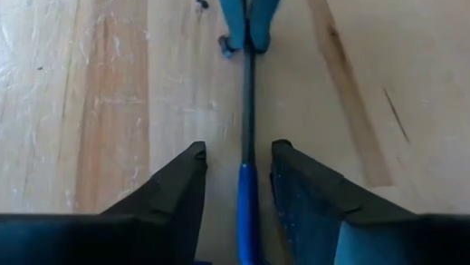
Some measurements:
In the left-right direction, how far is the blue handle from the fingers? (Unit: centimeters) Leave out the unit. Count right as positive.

+0.1

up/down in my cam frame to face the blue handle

down

